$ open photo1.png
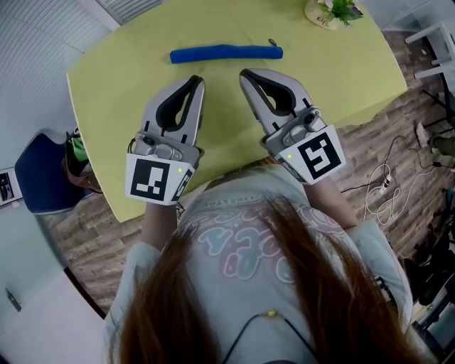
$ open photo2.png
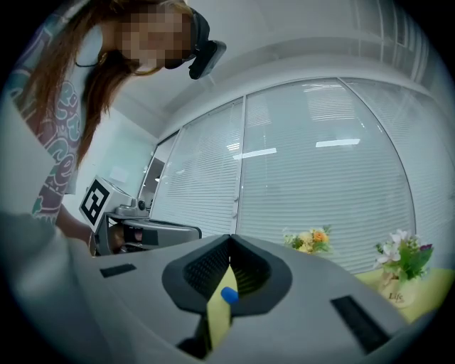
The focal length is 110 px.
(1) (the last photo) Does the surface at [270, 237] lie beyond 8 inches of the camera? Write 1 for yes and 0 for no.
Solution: 1
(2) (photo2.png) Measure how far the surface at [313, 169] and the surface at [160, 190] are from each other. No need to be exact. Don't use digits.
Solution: fifty-six inches
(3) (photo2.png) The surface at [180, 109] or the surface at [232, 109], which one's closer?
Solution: the surface at [232, 109]
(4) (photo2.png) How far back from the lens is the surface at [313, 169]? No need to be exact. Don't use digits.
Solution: nineteen inches
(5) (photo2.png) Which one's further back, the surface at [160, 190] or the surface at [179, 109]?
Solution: the surface at [179, 109]
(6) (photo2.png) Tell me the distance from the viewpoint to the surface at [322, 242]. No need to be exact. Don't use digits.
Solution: eleven inches
